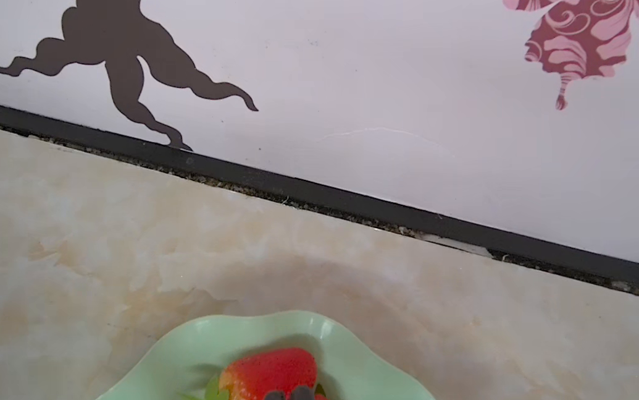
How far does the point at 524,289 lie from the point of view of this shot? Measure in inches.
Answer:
13.9 inches.
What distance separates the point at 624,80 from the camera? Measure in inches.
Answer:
11.4 inches.
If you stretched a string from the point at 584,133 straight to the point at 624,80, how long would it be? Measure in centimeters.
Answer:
4.5 centimeters.
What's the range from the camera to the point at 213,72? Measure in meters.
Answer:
0.336 meters.
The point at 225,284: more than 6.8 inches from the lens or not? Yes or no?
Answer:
Yes.
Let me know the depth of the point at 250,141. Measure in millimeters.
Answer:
380 millimeters.
